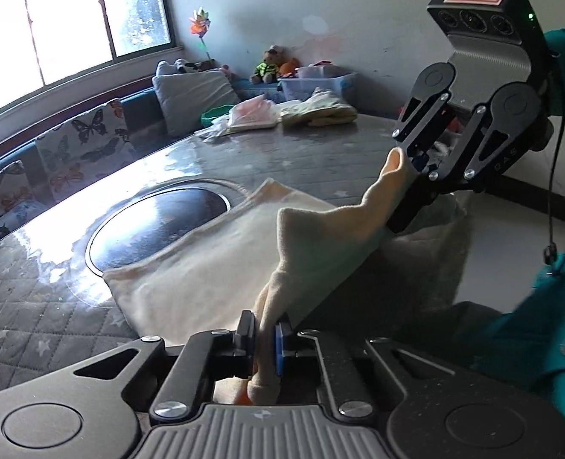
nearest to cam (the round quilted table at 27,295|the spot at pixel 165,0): The round quilted table at 27,295
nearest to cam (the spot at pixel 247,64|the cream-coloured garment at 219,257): The cream-coloured garment at 219,257
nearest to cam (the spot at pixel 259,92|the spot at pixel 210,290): The spot at pixel 210,290
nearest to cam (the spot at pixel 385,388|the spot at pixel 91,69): The spot at pixel 385,388
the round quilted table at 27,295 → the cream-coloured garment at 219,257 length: 304 mm
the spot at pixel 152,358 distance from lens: 81 mm
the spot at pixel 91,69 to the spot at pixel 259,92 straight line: 1555 mm
